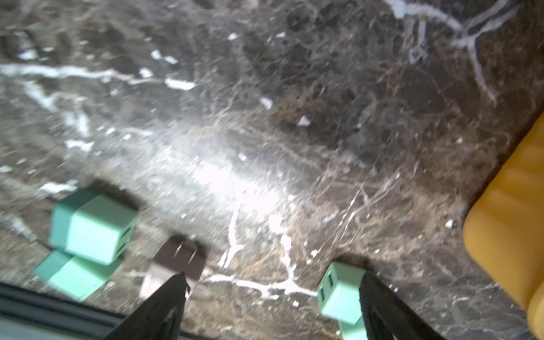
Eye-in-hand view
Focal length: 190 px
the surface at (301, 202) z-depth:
6 inches
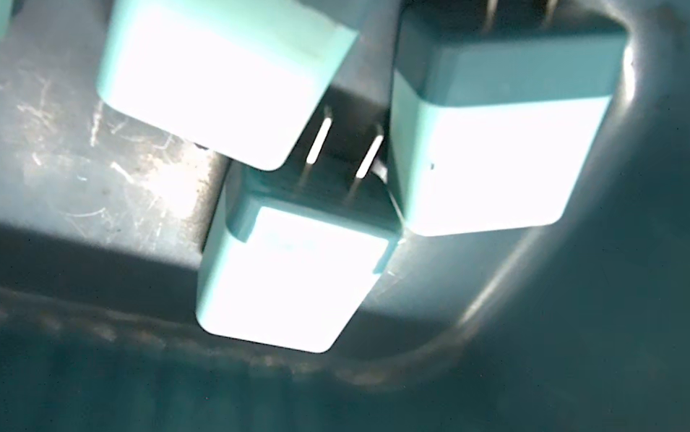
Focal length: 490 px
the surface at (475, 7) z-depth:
4 inches
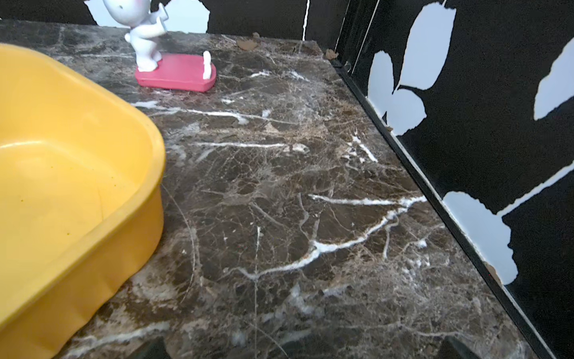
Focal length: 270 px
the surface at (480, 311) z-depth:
7 inches
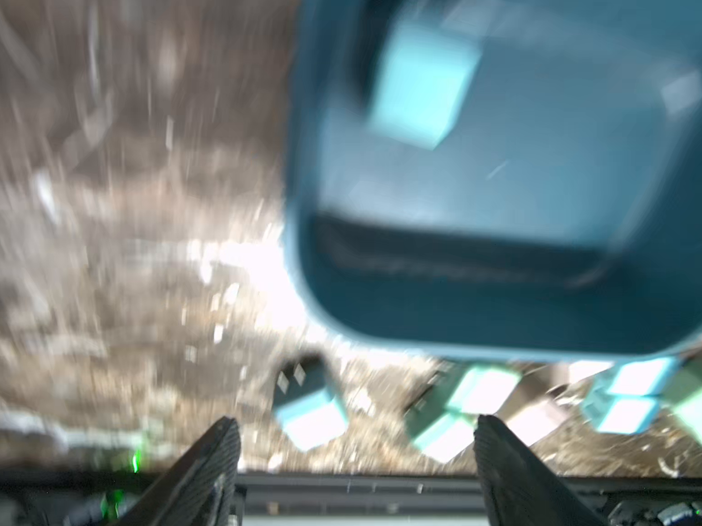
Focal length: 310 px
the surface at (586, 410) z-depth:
11 inches
